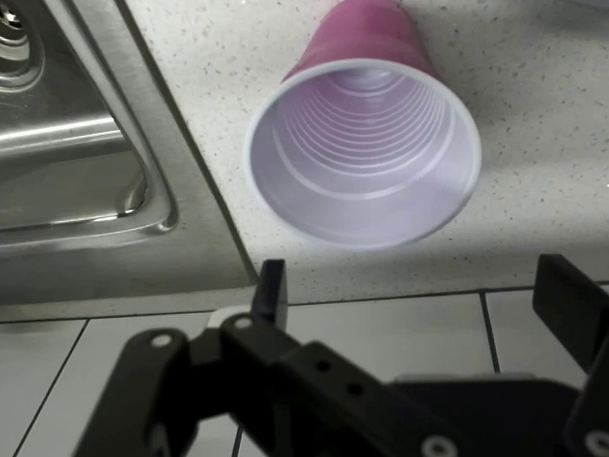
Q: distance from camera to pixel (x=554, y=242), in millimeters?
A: around 354 millimeters
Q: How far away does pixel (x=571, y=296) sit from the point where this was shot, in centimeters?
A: around 13.0 centimeters
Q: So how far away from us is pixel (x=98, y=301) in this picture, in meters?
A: around 0.484 meters
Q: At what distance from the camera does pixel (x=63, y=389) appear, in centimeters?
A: around 45.1 centimeters
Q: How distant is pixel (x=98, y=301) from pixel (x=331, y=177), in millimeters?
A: around 359 millimeters
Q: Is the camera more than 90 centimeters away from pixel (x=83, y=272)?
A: no
